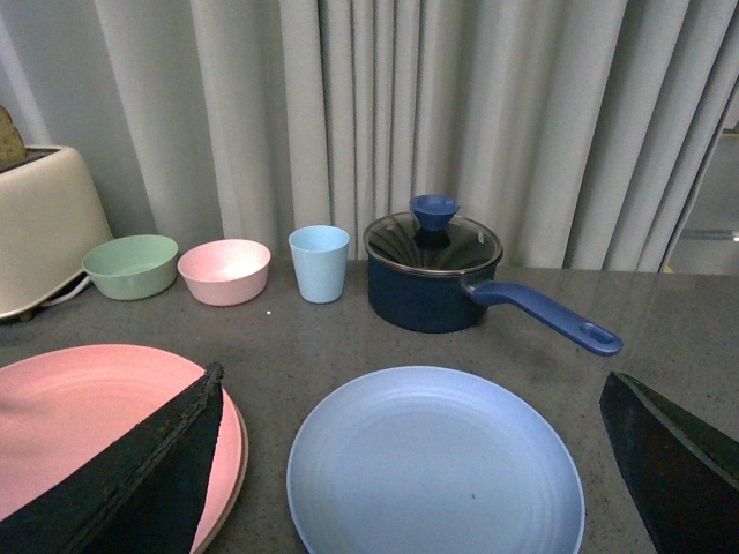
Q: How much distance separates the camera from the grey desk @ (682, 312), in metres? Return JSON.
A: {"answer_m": 0.605}
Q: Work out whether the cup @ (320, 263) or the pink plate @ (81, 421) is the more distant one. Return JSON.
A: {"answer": "cup"}
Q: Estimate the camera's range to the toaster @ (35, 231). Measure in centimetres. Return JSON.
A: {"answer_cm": 56.0}
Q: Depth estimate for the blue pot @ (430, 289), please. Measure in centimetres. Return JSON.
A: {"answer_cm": 51.1}
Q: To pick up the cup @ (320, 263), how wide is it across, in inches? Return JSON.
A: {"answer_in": 2.7}
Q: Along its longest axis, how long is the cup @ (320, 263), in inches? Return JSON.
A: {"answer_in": 4.3}
